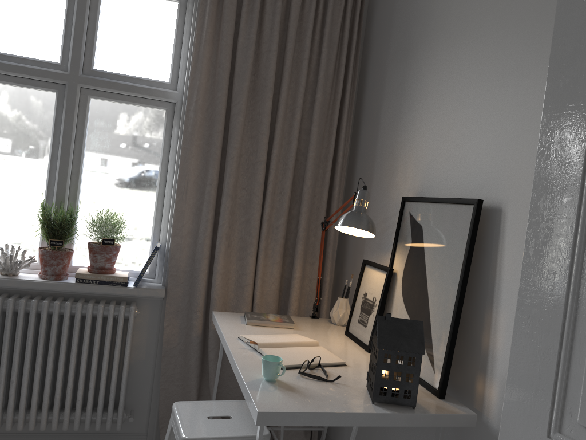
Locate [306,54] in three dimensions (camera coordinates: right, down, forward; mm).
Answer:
(68, -823, 2548)

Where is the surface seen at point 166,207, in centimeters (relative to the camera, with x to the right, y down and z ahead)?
(-65, -6, 260)

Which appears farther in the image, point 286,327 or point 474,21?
point 286,327

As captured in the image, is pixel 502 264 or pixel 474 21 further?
pixel 474 21

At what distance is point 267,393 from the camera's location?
4.61 feet

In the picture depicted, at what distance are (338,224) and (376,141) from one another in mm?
648

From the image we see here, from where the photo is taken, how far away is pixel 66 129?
2455 millimetres

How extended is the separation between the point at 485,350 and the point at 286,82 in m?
1.59

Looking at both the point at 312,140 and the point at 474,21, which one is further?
the point at 312,140

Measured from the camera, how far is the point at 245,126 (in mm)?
2515

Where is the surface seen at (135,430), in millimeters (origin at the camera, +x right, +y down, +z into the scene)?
(-790, 1067, 2552)

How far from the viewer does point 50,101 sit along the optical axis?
2.48 m

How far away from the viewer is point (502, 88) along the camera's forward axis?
1559mm

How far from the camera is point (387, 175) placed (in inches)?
89.7

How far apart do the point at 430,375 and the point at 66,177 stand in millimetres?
1890

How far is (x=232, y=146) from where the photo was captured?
2438mm

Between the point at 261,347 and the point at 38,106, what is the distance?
1648mm

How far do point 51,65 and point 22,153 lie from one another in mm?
449

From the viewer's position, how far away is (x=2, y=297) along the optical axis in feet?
7.43

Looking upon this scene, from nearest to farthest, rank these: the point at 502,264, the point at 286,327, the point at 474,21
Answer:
1. the point at 502,264
2. the point at 474,21
3. the point at 286,327

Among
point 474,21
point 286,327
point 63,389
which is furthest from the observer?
point 63,389

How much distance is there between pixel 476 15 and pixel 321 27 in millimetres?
1033

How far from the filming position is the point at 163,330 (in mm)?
2490
